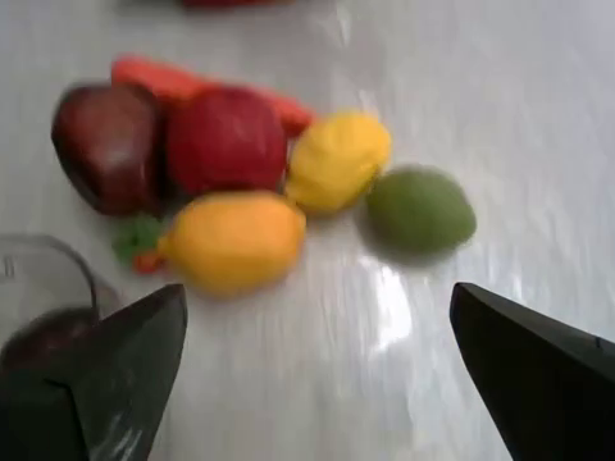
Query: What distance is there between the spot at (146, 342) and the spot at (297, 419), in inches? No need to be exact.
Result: roughly 7 inches
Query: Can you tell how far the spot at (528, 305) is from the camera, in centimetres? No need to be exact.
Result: 25 centimetres.
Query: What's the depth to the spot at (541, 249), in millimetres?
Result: I'd estimate 258 millimetres.
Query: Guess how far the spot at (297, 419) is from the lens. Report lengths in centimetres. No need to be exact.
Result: Roughly 22 centimetres from the viewpoint.
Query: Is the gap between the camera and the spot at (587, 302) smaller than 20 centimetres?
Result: No
